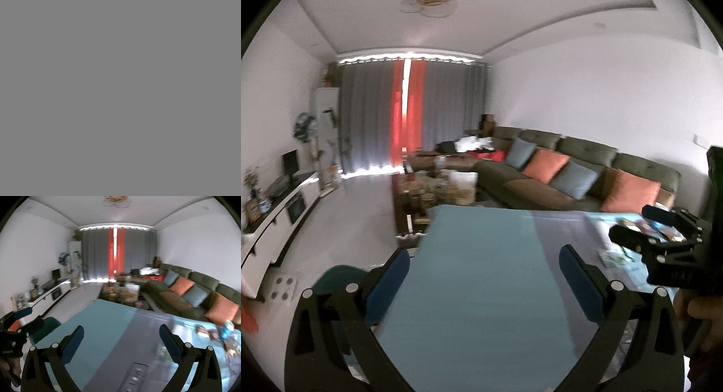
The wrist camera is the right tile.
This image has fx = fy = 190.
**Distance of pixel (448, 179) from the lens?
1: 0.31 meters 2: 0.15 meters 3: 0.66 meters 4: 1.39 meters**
4

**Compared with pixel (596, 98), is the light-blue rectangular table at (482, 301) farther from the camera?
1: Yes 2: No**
2

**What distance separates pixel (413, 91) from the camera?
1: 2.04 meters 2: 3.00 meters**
2

